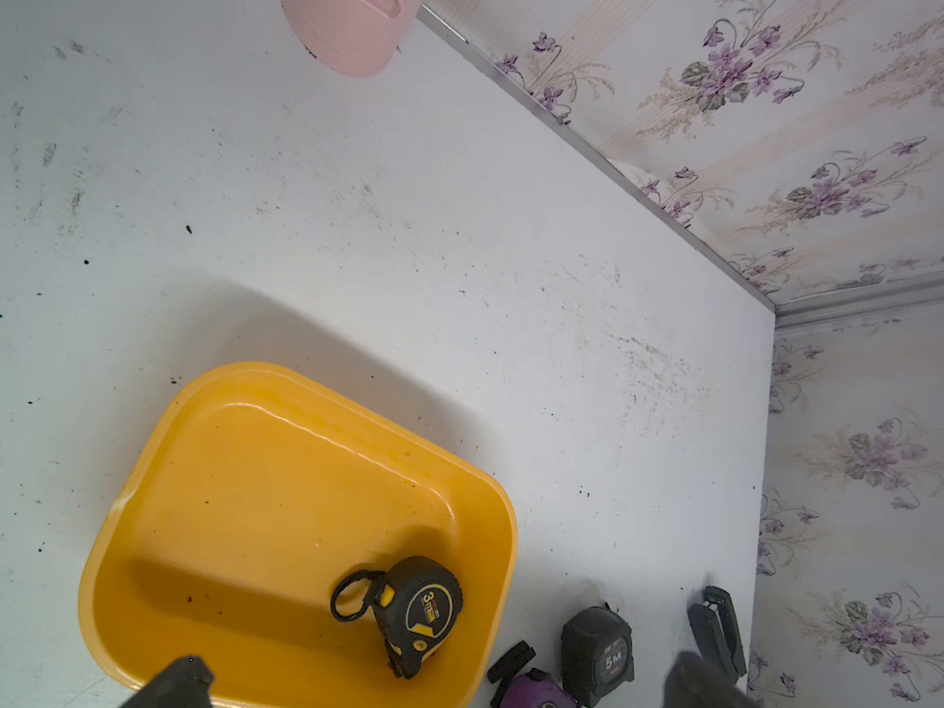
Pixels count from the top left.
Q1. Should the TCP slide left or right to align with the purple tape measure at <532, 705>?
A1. Right

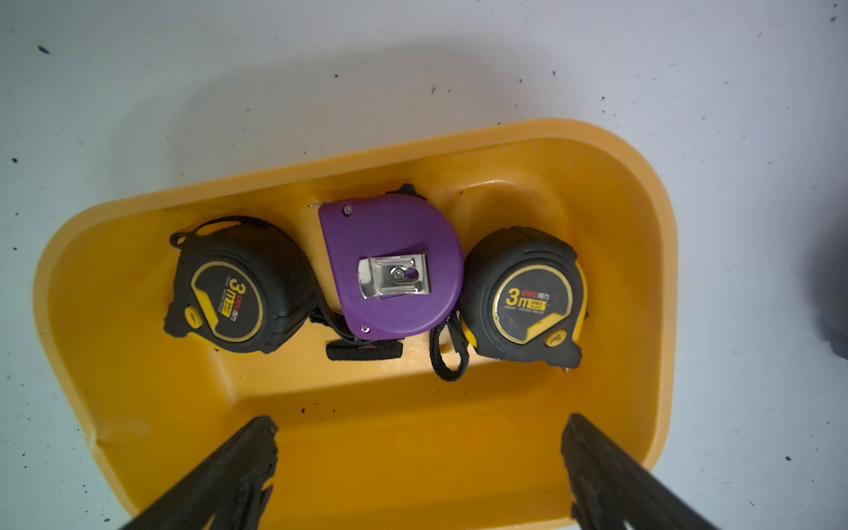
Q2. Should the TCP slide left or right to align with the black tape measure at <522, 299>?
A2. Right

